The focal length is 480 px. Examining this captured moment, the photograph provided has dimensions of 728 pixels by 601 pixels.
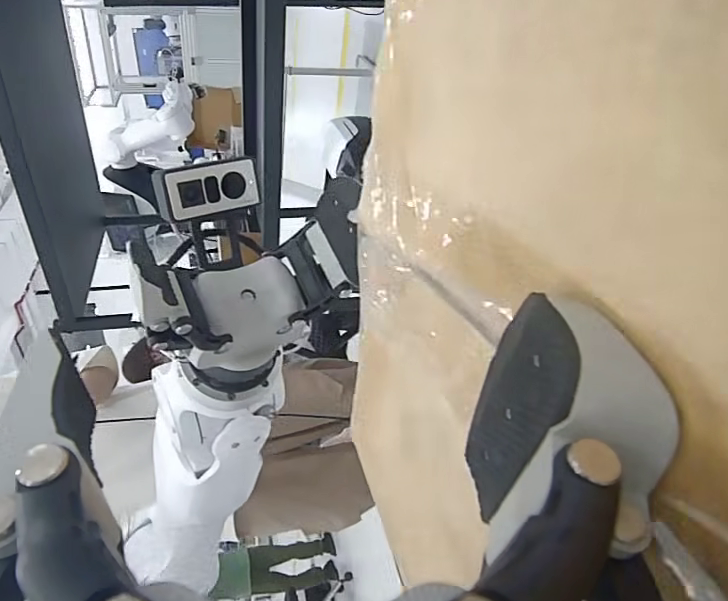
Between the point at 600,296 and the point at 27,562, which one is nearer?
the point at 27,562

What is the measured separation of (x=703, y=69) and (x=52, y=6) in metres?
0.81

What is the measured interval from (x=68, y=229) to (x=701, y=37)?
73.7cm

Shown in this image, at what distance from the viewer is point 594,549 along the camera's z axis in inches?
2.65

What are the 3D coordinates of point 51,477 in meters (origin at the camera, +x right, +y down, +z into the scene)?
(-0.048, 0.028, 0.071)

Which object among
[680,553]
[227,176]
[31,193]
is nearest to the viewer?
[680,553]

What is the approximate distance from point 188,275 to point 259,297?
0.134ft

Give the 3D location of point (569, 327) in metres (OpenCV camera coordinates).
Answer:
(0.037, 0.006, 0.090)

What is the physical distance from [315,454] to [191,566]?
50.5 centimetres

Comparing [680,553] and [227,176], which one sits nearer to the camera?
[680,553]

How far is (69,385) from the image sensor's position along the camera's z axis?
9.5cm

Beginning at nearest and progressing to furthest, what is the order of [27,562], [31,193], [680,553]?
[27,562], [680,553], [31,193]

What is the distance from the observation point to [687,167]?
8.6 cm

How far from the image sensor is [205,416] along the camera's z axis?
353mm

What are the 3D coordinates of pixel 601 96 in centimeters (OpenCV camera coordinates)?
(4.9, -4.1, 9.9)

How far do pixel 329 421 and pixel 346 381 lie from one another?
8.8 centimetres

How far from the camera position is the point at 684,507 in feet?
0.28

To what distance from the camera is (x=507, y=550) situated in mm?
68

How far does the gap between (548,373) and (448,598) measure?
4.2 centimetres

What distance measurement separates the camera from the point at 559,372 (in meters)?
0.09

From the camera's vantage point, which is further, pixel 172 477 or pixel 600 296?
pixel 172 477

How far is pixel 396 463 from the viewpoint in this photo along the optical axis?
211 millimetres

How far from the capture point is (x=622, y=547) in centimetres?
7.7
